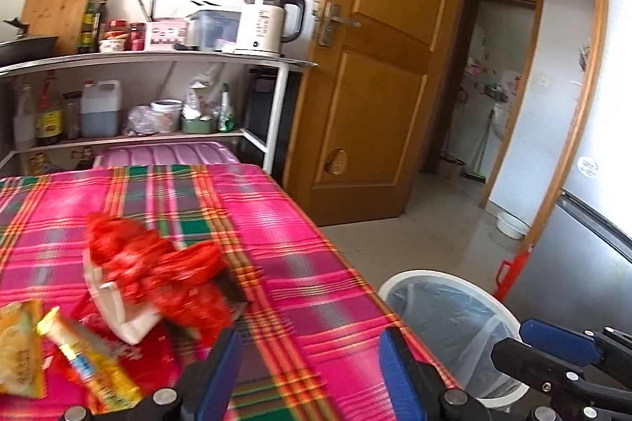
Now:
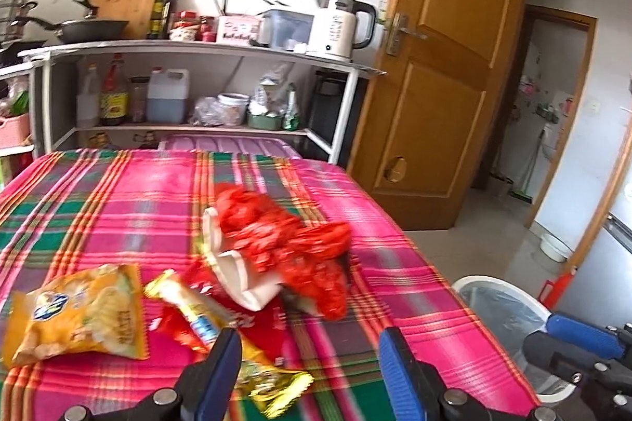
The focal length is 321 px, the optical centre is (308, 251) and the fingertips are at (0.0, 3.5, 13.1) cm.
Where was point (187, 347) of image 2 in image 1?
[75, 385]
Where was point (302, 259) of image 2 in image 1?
[170, 287]
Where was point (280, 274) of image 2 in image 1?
[153, 304]
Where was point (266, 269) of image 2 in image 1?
[138, 300]
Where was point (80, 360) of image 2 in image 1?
out of view
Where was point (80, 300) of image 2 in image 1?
out of view
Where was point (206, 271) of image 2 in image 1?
[93, 303]
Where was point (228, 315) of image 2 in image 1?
[112, 350]
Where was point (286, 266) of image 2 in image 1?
[155, 295]
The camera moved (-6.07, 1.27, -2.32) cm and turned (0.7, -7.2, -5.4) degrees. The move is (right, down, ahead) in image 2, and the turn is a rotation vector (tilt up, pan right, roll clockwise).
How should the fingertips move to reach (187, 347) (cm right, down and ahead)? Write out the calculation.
In image 1: (75, 385)
Lens distortion: too large to triangulate
Depth by eye ~ 21.0 cm
Right of the camera ~ -8.6 cm
Down from the camera ~ 6.9 cm
From the fingertips = (right, down, depth) - fingertips = (-8.6, 6.9, 21.0) - (0.0, 3.5, 13.1) = (-8.6, 3.4, 7.9) cm
If I closed now, would that point be between the fingertips? no
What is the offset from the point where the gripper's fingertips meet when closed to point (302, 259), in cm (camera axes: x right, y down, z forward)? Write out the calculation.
In image 1: (170, 287)
Lens distortion: too large to triangulate
Depth by eye ~ 22.2 cm
Right of the camera = (x - centre x) * depth / focal length = (302 - 308) * 22.2 / 321 = -0.4 cm
Down from the camera = (y - centre y) * depth / focal length = (259 - 251) * 22.2 / 321 = 0.6 cm
From the fingertips = (right, down, depth) - fingertips = (-0.4, 0.6, 22.2) - (0.0, 3.5, 13.1) = (-0.4, -2.9, 9.1) cm
If I closed now, would that point be between the fingertips? no
